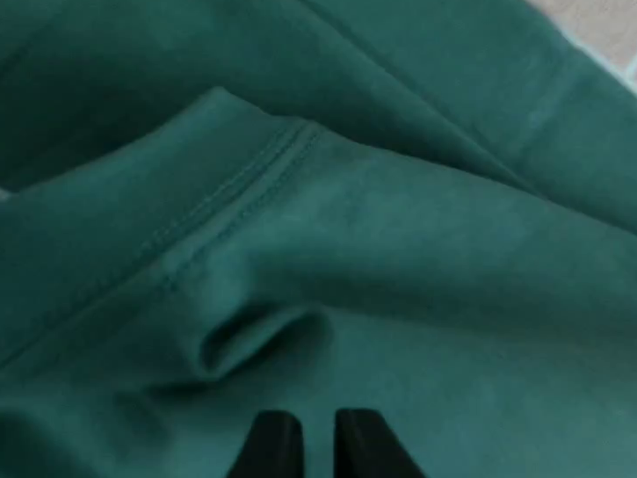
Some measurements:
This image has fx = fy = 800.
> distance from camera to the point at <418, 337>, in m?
~0.203 meters.
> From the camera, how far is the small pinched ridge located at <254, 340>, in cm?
~19.7 centimeters.
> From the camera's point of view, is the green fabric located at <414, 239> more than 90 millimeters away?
Yes.
